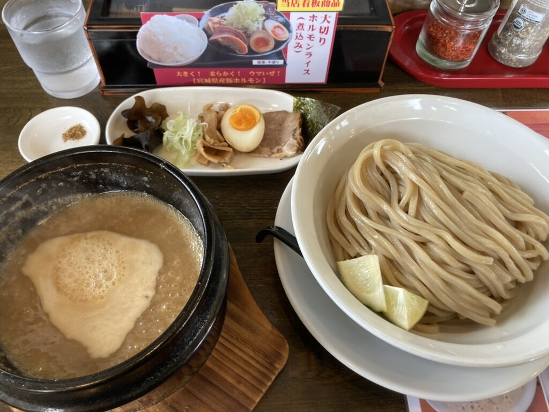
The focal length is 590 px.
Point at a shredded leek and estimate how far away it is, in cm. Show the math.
Position in the image: (181, 137)
Edge pixels: (181, 111), (182, 167)
Size in pixels = √((182 − 181)² + (167 − 111)²) = 56 px
Real size ≈ 5.8 cm
Depth = focal length × real size / size in pixels = 590 × 5.8 / 56 = 61.1 cm
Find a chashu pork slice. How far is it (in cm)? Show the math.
Position in the image: (281, 135)
Edge pixels: (265, 156), (298, 111)
Size in pixels = √((298 − 265)² + (156 − 111)²) = 56 px
Real size ≈ 5.9 cm
Depth = focal length × real size / size in pixels = 590 × 5.9 / 56 = 62.2 cm
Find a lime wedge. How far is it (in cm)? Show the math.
Position in the image: (364, 280)
Edge pixels: (350, 259), (383, 311)
Size in pixels = √((383 − 350)² + (311 − 259)²) = 62 px
Real size ≈ 4.8 cm
Depth = focal length × real size / size in pixels = 590 × 4.8 / 62 = 45.7 cm
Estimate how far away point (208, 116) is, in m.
0.642
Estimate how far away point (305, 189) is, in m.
0.491
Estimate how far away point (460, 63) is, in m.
0.674
